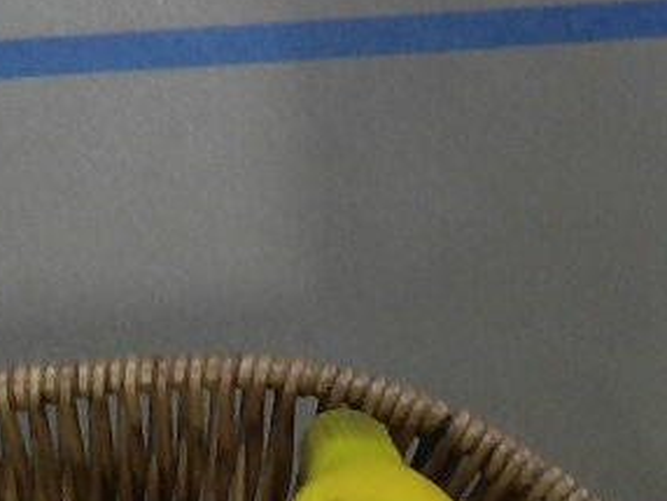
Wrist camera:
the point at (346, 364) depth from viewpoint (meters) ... 0.25
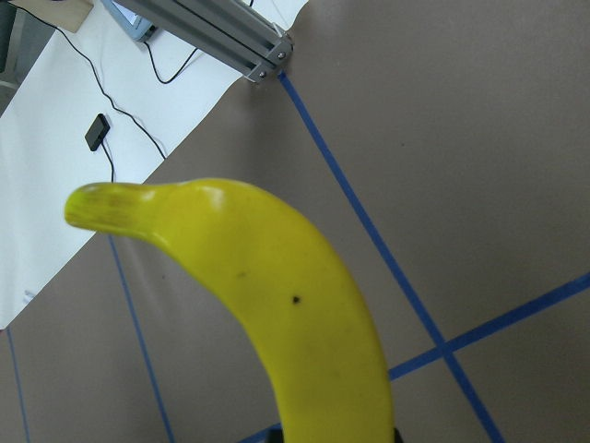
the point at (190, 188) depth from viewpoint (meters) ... 0.14
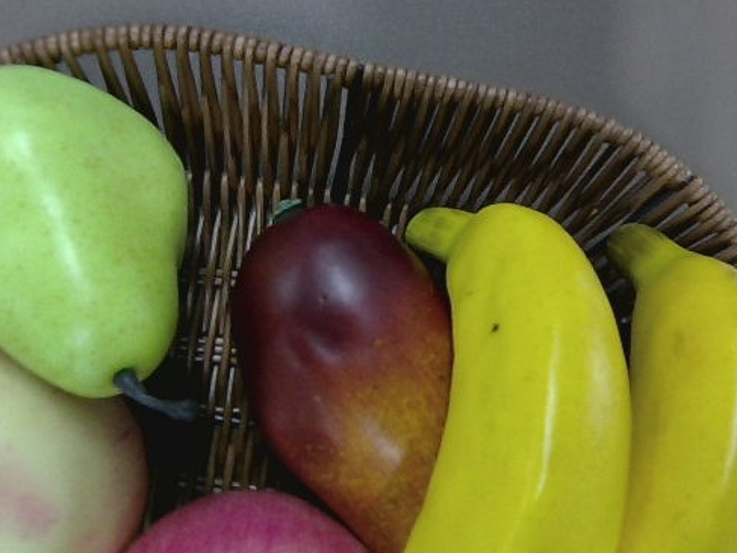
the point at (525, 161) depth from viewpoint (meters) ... 0.22
